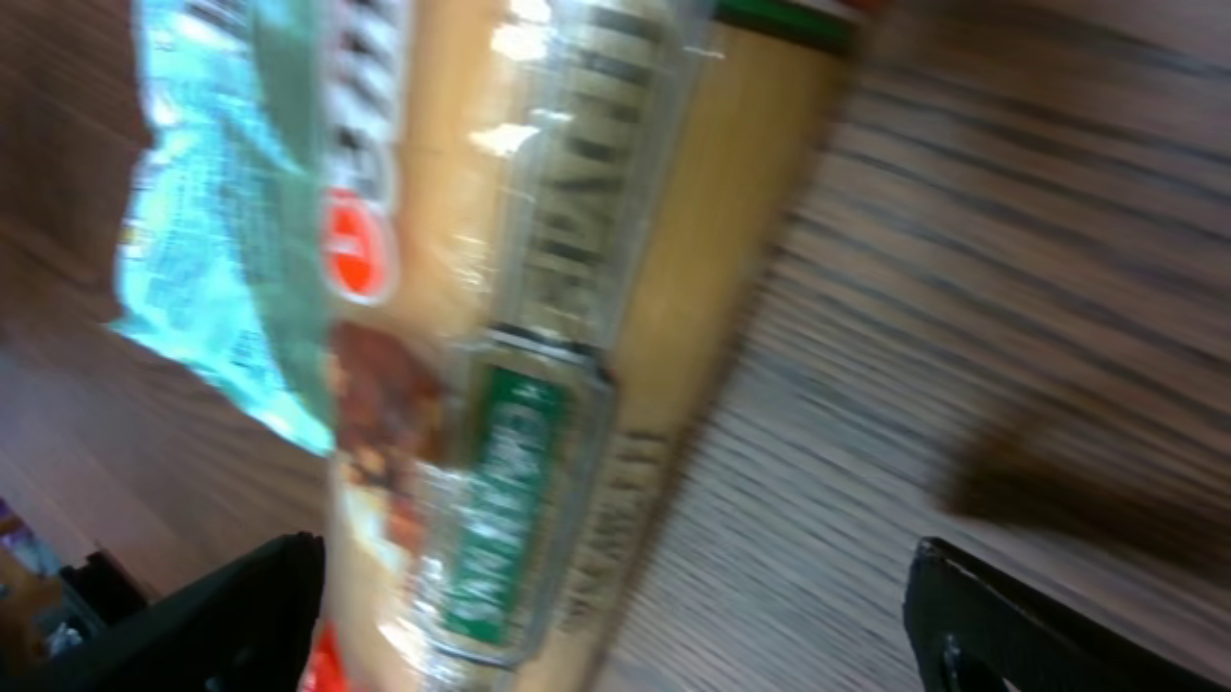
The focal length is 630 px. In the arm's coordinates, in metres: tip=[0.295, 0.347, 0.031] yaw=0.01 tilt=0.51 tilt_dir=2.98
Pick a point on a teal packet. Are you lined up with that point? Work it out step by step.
Teal packet: at (220, 281)
Spot straight below the gripper: (701, 459)
Offset right in the picture ≈ -0.107 m
Offset up in the picture ≈ 0.030 m
Picture right, in the arm's axes = (cos(yaw), sin(yaw)) = (cos(0.01), sin(0.01)) = (1.000, 0.010)
Picture up, in the arm's axes = (-sin(yaw), cos(yaw)) = (-0.010, 1.000)
Move = offset right × picture right + offset up × picture up = -0.107 × (1.000, 0.010) + 0.030 × (-0.010, 1.000) = (-0.107, 0.029) m
Goal = tip + move = (0.295, 0.347) + (-0.107, 0.029) = (0.188, 0.376) m
Distance to move = √((-0.107)² + 0.029²) = 0.111 m
Lined up (within 0.02 m)? 0.111 ≥ 0.02, so no
